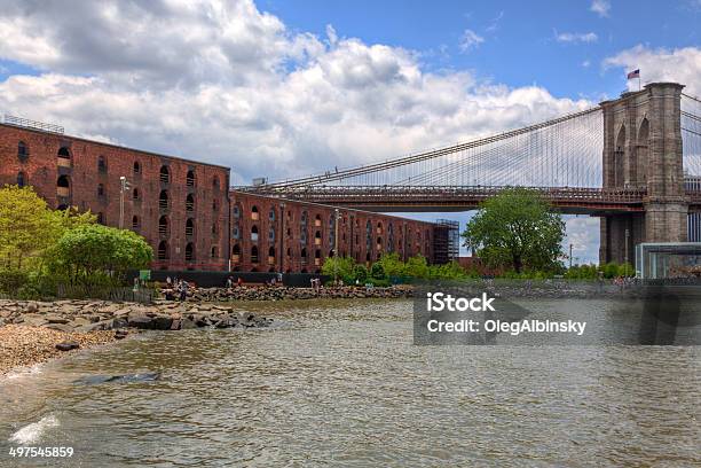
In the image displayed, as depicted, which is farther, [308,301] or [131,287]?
[308,301]

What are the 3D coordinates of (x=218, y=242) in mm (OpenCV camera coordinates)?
(-15329, 995, 79000)

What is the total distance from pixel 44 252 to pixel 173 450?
39.2 m

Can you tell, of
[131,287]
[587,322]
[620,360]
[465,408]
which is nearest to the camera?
[465,408]

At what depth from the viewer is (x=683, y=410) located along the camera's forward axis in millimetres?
14922

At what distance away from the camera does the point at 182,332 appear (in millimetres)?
31812

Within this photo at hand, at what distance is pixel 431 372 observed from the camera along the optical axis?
66.2 ft

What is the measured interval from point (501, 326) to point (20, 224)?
108ft

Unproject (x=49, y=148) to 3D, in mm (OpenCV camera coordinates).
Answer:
(-26640, -7561, 60406)

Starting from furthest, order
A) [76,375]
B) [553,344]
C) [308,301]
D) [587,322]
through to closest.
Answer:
[308,301] > [587,322] > [553,344] > [76,375]

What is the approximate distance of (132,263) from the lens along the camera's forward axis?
4775 cm

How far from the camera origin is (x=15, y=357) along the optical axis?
67.3 ft

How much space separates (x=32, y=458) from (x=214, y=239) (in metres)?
68.8

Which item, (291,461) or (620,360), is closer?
(291,461)

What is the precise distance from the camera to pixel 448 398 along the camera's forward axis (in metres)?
16.2

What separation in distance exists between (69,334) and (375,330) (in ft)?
47.0

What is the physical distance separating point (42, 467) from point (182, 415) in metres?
3.84

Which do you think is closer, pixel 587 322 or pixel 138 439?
pixel 138 439

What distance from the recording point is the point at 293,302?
6350 centimetres

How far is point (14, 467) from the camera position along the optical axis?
10172 millimetres

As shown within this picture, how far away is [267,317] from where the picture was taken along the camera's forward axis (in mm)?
42188

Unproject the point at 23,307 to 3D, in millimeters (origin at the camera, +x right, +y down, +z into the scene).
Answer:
(-16233, 3667, 33844)

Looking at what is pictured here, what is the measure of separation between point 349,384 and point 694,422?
26.6 ft
